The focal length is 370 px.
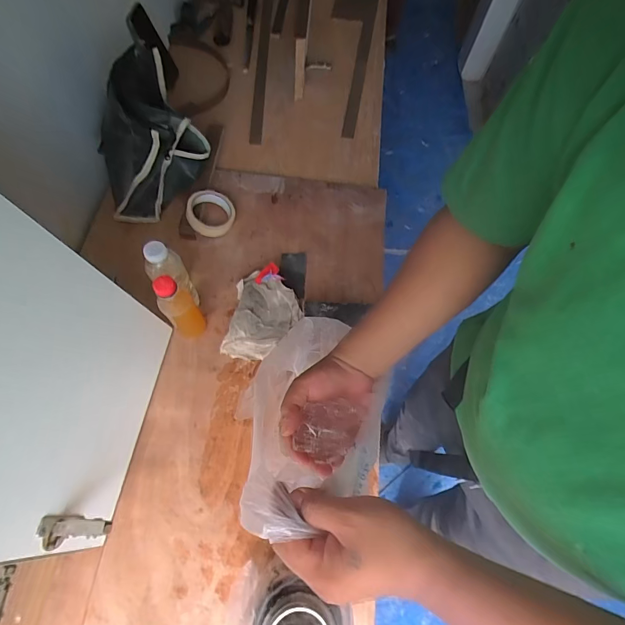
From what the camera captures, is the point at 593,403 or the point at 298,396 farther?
the point at 298,396

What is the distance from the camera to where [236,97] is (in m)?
1.070

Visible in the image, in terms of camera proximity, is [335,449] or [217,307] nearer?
[335,449]

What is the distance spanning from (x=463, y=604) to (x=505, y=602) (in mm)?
27

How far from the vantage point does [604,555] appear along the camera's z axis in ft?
0.831

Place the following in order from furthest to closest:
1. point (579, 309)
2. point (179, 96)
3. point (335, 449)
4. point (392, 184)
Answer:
point (392, 184) → point (179, 96) → point (335, 449) → point (579, 309)

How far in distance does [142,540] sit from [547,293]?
0.613m

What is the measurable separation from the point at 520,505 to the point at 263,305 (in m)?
0.498

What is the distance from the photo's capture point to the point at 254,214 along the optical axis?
2.630ft

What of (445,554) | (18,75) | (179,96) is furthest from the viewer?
(179,96)

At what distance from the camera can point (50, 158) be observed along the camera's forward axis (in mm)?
665

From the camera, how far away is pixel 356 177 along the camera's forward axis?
92.1 cm

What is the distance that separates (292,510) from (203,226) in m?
0.598

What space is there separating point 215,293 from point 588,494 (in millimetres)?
623

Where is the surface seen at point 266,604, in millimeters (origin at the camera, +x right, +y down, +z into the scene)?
(-42, 269, 342)

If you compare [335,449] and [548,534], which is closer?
[548,534]

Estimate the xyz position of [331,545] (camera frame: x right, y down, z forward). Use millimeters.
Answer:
(13, 166, 266)

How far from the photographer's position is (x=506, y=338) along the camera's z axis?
0.302 metres

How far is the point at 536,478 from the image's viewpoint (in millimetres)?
285

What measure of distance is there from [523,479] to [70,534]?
1.671ft

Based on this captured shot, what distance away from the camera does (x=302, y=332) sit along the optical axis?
51.4 centimetres

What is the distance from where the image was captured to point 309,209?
812mm

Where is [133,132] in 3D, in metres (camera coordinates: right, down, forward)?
(-0.319, -0.322, 0.666)
